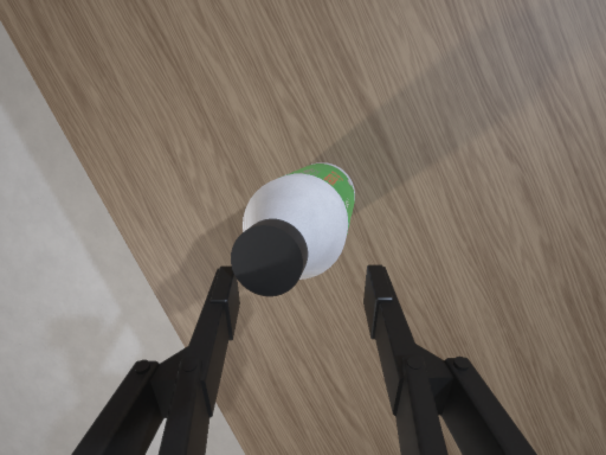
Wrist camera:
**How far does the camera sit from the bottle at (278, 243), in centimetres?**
14.8

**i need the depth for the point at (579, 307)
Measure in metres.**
0.312

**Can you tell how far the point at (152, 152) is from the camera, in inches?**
13.6

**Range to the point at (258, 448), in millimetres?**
400

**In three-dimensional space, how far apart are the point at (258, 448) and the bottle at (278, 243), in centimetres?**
34.2

